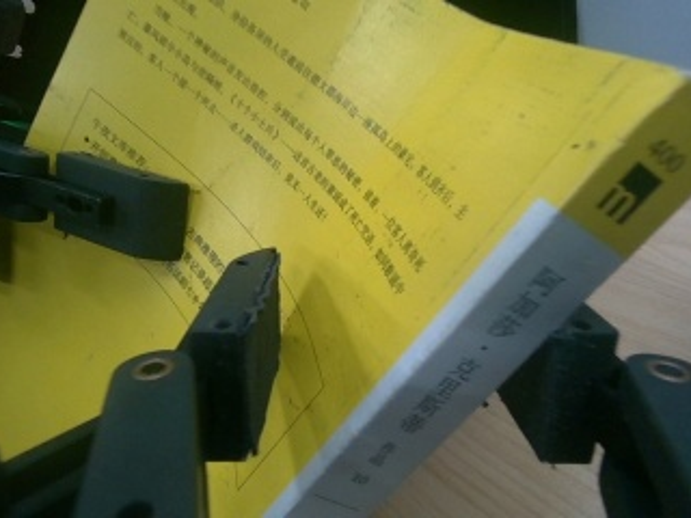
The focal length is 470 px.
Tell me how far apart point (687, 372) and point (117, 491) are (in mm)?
74

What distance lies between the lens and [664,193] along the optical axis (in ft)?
0.225

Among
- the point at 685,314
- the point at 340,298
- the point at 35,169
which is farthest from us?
the point at 685,314

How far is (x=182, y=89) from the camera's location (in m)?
0.142

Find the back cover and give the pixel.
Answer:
(370,141)

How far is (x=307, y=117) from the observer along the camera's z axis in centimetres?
12.6

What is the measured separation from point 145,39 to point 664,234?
26.9 cm

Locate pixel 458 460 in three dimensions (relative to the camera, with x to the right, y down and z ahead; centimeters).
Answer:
(4.5, 8.0, 18.6)

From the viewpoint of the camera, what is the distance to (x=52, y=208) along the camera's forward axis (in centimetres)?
13.4

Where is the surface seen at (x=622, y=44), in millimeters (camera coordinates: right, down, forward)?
(980, -759, 1655)

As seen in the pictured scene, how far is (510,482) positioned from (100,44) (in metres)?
0.210

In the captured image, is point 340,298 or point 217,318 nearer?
point 217,318

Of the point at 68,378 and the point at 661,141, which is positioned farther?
the point at 68,378

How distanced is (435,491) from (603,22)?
77.42 inches

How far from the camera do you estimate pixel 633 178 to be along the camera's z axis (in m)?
0.067

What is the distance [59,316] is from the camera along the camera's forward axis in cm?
15.2

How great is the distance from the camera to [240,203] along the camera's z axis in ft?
0.440

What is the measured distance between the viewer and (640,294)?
22.9 cm
